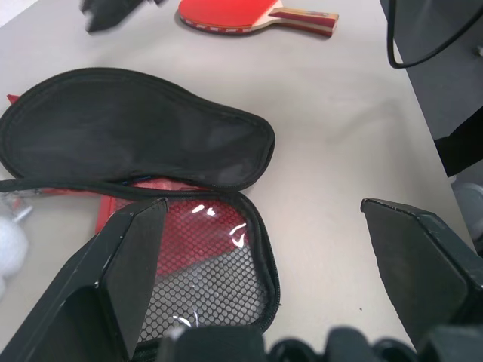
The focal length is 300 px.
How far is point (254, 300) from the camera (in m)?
0.21
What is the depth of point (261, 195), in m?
0.27
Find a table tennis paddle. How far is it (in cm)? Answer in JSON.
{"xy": [222, 16], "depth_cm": 45.8}
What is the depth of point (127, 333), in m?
0.07
